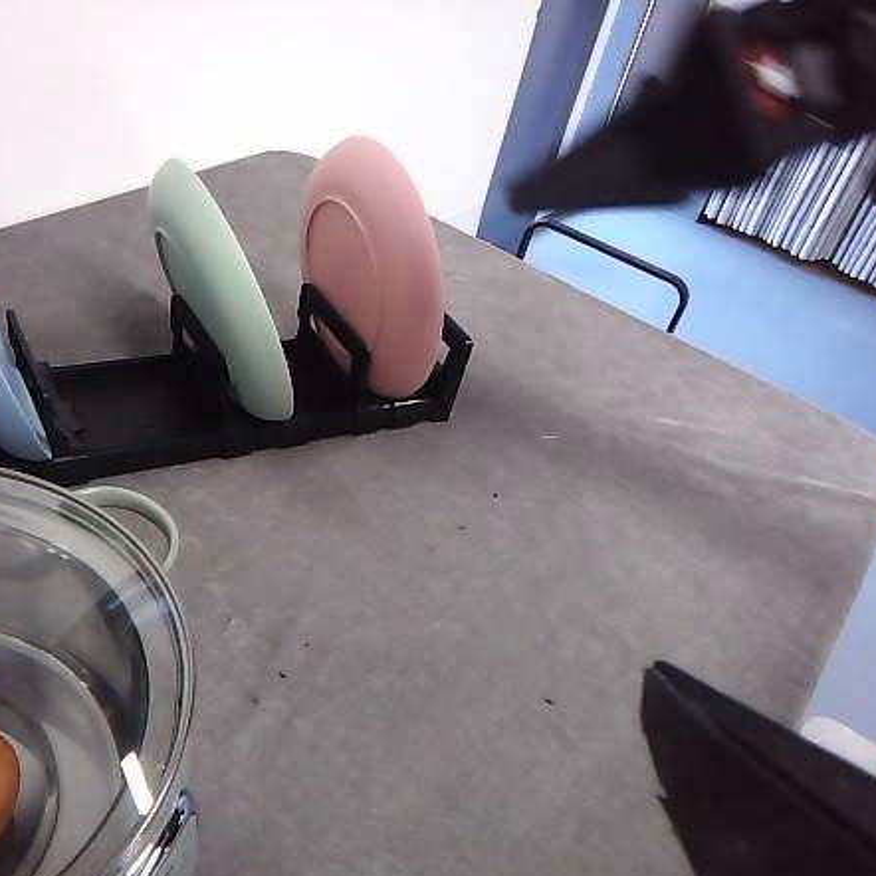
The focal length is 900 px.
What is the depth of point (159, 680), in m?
0.37
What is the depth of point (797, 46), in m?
0.39
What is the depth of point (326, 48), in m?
1.12
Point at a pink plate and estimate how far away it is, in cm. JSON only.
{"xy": [369, 246], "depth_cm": 64.1}
